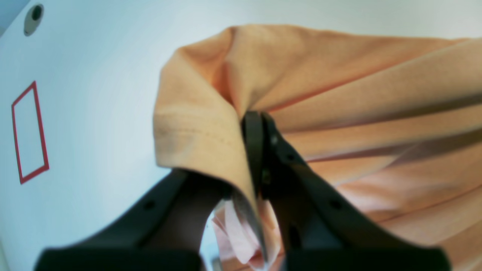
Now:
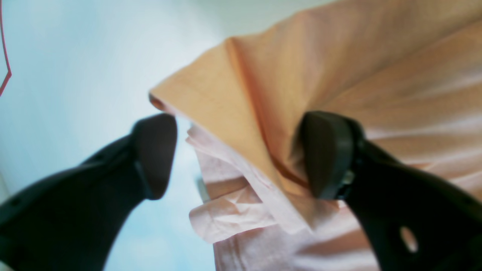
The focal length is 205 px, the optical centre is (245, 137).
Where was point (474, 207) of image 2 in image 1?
on the gripper
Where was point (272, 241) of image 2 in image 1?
out of view
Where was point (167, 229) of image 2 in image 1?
out of view
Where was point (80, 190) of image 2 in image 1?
on the gripper
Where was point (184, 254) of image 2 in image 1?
out of view
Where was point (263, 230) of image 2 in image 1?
out of view
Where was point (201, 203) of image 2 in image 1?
out of view
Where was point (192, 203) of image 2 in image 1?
out of view
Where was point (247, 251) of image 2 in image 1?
out of view
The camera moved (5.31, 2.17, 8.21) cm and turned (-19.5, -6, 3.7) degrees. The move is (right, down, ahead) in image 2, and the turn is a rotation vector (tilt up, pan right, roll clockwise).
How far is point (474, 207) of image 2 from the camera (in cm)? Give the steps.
Same point in image 1: it moves with the camera, so can't triangulate
Estimated depth ≈ 4.5 cm
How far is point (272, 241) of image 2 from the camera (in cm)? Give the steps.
Same point in image 1: out of view, so can't triangulate
Estimated depth ≈ 15.9 cm
